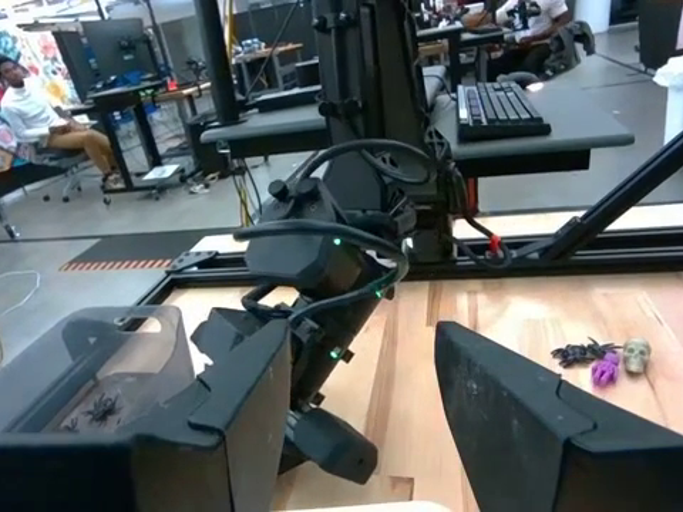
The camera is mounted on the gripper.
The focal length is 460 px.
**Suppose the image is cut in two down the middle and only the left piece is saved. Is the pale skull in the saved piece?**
No.

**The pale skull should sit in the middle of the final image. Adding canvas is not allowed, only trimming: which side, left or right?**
Left.

